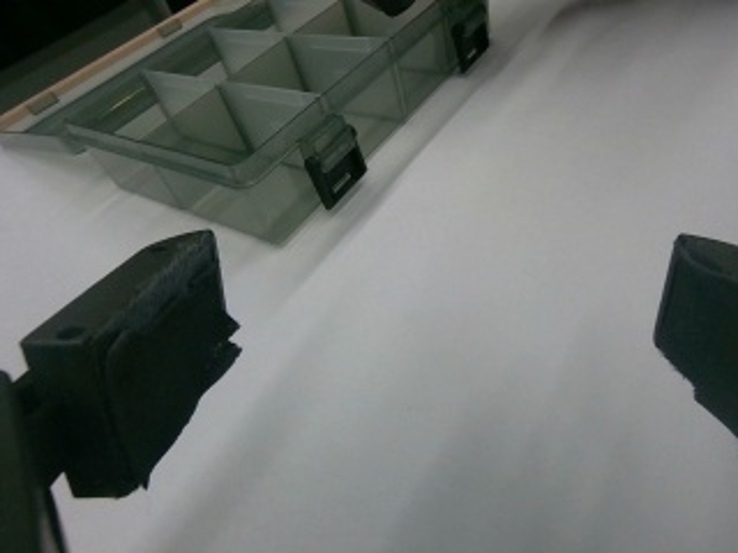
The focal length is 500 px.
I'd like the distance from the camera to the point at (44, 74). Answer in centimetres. 152.0 cm.
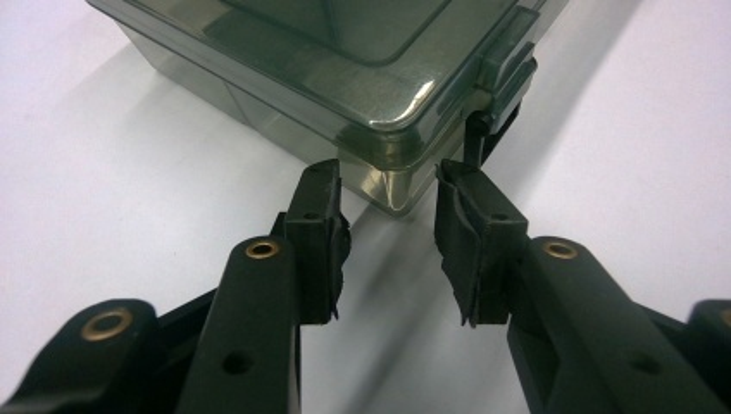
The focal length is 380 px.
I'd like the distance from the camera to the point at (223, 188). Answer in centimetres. 12.4 cm.
